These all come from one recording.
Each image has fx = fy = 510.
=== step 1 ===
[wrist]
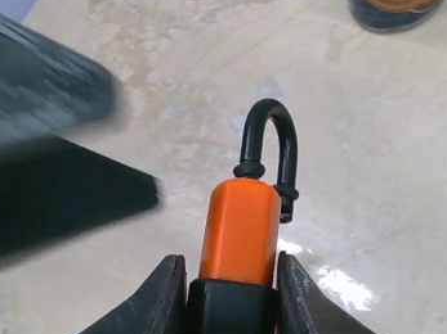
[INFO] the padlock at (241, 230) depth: 13.7 centimeters
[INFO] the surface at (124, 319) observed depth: 9.3 centimeters
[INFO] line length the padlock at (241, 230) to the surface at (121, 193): 6.7 centimeters
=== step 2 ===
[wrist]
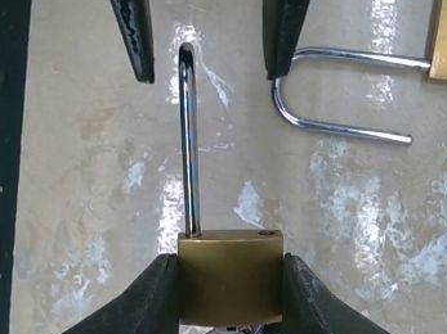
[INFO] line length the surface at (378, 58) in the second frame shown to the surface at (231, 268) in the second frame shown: 18.2 centimeters
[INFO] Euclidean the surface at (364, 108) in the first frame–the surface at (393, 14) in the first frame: 6.9 centimeters
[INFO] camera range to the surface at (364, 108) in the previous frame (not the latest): 37.1 centimeters
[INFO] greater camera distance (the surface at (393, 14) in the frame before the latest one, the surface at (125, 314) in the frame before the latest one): The surface at (393, 14) in the frame before the latest one
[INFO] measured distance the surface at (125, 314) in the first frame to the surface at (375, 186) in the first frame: 27.7 centimeters
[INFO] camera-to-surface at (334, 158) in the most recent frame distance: 27.8 centimeters
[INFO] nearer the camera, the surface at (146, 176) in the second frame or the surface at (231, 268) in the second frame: The surface at (231, 268) in the second frame
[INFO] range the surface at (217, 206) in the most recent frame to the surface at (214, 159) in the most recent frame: 2.6 centimeters
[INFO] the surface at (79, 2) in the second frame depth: 30.9 centimeters
